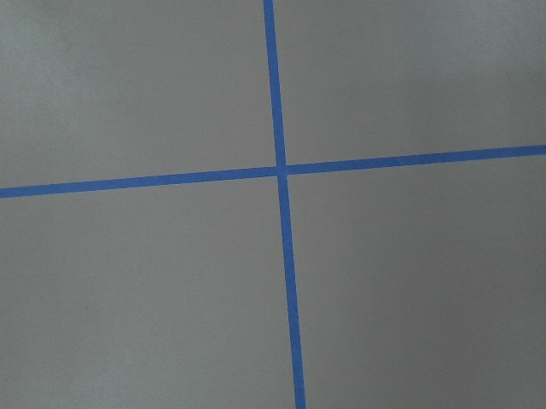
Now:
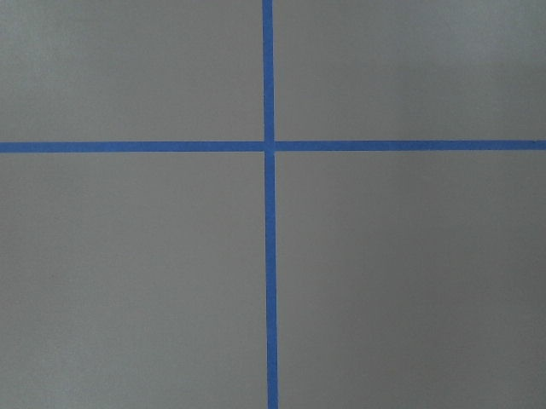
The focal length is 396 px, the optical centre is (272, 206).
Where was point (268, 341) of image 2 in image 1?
[293, 360]
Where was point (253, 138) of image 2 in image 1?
[266, 164]
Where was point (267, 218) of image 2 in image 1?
[284, 240]
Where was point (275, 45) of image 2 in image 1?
[281, 74]
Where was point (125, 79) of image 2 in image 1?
[143, 118]
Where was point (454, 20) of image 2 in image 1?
[455, 33]
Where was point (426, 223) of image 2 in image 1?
[443, 235]
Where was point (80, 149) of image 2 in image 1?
[105, 186]
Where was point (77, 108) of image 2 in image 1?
[100, 149]
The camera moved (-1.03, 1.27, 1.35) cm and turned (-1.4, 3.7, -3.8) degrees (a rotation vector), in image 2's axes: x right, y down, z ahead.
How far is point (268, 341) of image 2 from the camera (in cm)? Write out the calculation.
In image 1: (293, 360)
Lens distortion: small
Corrected for the turn = (293, 360) rotated by (1.4, -3.7, 3.8) degrees = (258, 349)
Shift in x = 258 − 268 = -10 px
Pixels from centre = 258 − 272 = -14 px
Depth = (focal length × move right − pixels from centre × move ahead) ÷ shift = (396 × (-1.03) − (-14) × 1.35) ÷ (-10) = (-407.88 − (-18.9)) ÷ (-10) = -388.98 ÷ (-10) = 38.9 cm
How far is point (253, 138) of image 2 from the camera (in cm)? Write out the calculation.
In image 1: (266, 164)
Lens distortion: small
Corrected for the turn = (266, 164) rotated by (1.4, -3.7, 3.8) degrees = (243, 153)
Shift in y = 153 − 138 = 15 px
Pixels from centre = 153 − 206 = -53 px
Depth = (focal length × move down − pixels from centre × move ahead) ÷ shift = (396 × 1.27 − (-53) × 1.35) ÷ 15 = (502.92 − (-71.55)) ÷ 15 = 574.47 ÷ 15 = 38.3 cm
